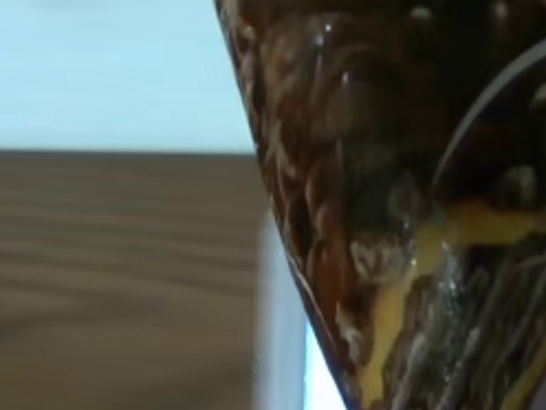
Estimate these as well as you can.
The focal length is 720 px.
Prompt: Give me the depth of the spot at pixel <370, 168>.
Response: around 6.8 cm

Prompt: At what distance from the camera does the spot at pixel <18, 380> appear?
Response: around 26.9 cm

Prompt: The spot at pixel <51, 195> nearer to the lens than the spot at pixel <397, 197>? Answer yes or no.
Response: no

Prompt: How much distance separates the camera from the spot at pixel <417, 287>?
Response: around 6.5 cm

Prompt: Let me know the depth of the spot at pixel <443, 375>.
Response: around 6.3 cm

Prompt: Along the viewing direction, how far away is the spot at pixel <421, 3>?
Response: around 6.7 cm

